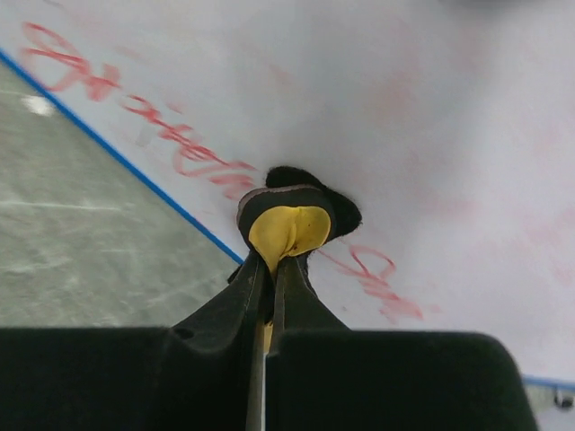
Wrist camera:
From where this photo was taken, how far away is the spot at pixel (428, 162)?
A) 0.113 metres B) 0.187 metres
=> A
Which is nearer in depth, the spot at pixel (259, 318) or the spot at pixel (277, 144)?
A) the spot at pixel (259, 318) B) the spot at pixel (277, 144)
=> A
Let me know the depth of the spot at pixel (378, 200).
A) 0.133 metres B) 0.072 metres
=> A
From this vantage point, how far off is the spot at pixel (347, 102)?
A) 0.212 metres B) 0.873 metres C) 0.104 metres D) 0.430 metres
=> C
